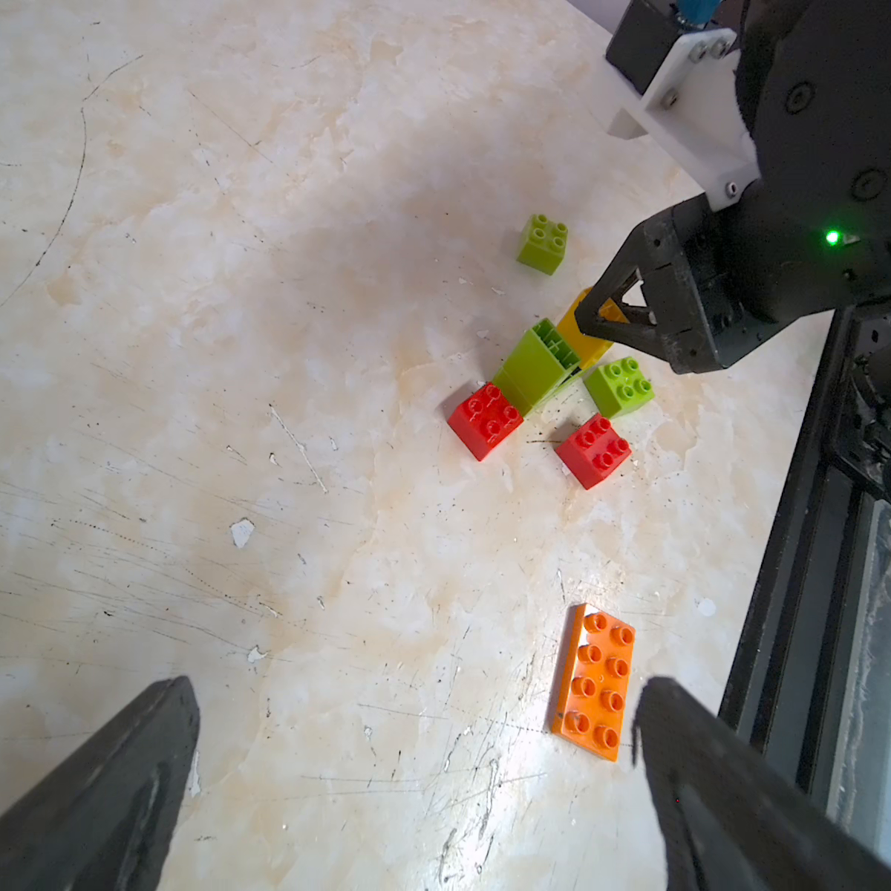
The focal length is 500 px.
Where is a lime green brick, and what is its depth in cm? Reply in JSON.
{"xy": [543, 363], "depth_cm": 28.2}
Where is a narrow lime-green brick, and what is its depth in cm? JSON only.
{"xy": [617, 384], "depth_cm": 33.3}
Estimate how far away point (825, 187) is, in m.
0.118
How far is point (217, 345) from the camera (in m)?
0.292
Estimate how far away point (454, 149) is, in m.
0.423
